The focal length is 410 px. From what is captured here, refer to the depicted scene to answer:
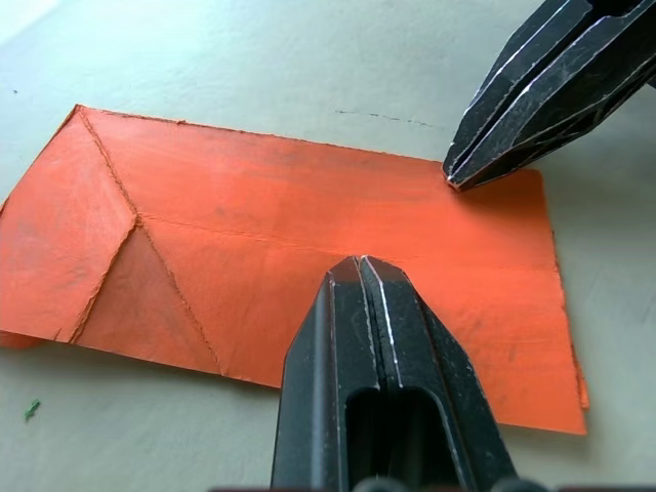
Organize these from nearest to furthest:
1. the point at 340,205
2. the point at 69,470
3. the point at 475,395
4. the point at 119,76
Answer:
the point at 475,395 < the point at 69,470 < the point at 340,205 < the point at 119,76

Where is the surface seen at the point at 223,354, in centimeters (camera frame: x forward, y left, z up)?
(8.9, 2.3, -2.4)

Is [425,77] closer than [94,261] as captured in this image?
No

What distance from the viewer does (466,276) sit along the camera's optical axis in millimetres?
102

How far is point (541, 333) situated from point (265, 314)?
6.5cm

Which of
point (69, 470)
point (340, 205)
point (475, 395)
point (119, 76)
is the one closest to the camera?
point (475, 395)

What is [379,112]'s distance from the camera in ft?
0.43

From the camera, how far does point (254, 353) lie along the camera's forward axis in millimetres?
90

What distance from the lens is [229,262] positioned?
0.10 m

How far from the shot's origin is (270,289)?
97 mm

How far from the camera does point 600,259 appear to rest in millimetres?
106

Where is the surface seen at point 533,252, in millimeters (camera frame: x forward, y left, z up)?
(107, -55, -2)

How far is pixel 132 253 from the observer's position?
9.9 centimetres

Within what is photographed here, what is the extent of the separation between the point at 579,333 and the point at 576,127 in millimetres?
51

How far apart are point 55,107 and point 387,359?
138 millimetres

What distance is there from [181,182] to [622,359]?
119 mm

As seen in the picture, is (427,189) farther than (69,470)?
Yes

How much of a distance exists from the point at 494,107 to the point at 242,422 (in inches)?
3.86

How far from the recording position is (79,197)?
0.11 m

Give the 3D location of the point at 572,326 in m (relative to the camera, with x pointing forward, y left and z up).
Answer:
(0.097, -0.059, -0.020)

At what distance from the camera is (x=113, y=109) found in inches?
5.16

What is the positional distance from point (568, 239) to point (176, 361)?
10.5 centimetres
